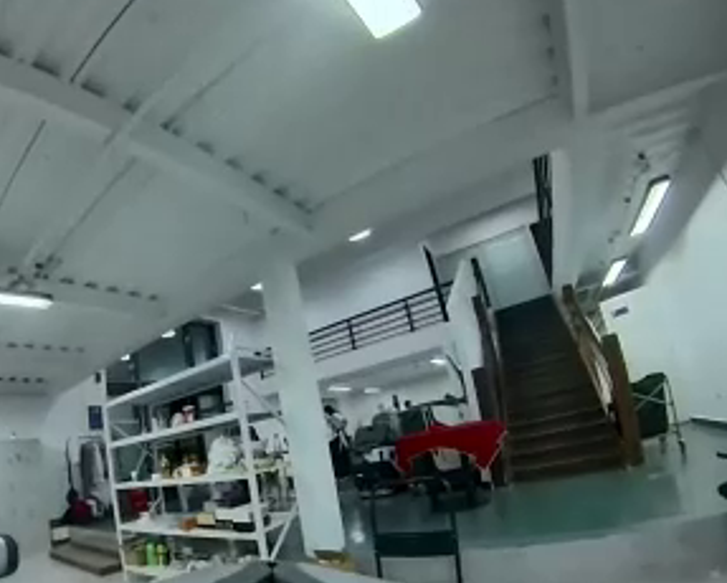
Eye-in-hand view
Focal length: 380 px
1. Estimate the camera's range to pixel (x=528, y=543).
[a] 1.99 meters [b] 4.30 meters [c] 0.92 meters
[a]
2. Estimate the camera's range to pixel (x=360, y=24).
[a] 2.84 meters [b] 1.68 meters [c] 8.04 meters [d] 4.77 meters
[b]
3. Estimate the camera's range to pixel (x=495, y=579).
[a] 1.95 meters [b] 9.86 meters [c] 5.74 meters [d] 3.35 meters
[a]
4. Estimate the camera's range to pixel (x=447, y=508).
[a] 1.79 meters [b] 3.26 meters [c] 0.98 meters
[b]
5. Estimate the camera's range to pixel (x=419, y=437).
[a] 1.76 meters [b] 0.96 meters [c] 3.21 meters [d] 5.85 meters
[c]
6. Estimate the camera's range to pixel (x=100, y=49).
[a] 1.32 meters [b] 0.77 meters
[a]
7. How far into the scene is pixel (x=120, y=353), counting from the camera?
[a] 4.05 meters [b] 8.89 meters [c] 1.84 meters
[a]
